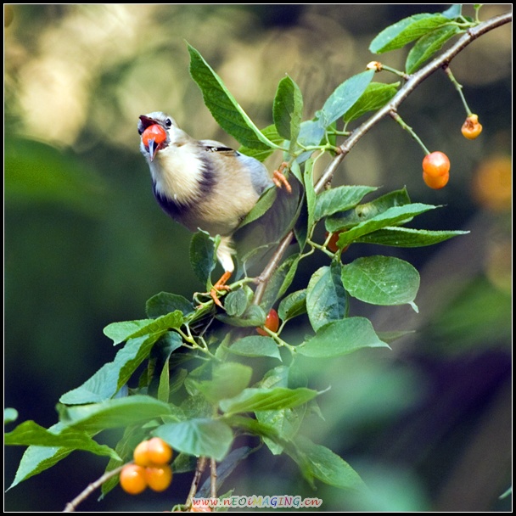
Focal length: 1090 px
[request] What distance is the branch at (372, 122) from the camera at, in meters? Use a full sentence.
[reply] The distance between the camera and the branch at (372, 122) comes out to 0.797 meters.
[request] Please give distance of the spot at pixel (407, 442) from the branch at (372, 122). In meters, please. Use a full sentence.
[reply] The distance separating the spot at pixel (407, 442) and the branch at (372, 122) is roughly 0.292 meters.
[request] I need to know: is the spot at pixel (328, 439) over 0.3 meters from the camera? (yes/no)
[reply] yes
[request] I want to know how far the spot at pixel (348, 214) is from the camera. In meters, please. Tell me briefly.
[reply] The depth at the spot at pixel (348, 214) is 0.773 meters.
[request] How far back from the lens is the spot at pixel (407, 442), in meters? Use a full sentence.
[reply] The distance between the camera and the spot at pixel (407, 442) comes out to 0.929 meters.
